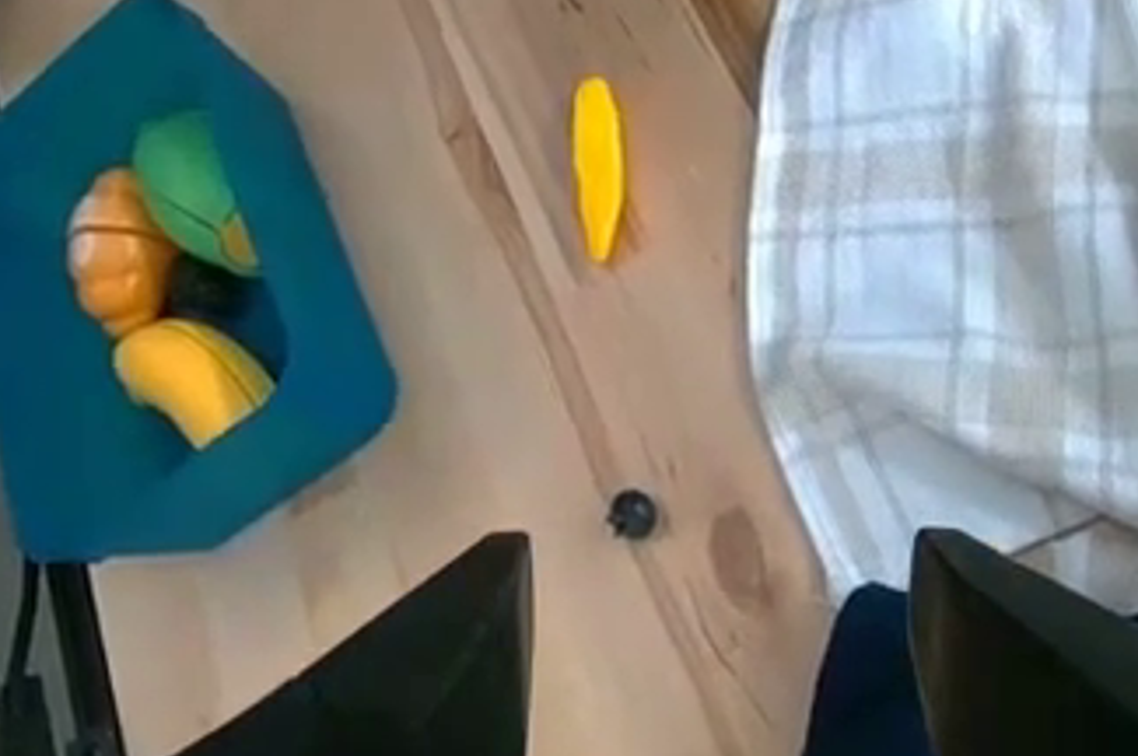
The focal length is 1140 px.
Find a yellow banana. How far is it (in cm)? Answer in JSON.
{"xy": [190, 376], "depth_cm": 40.6}
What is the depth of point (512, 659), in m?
0.089
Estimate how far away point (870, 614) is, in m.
0.297
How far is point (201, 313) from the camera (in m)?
0.450
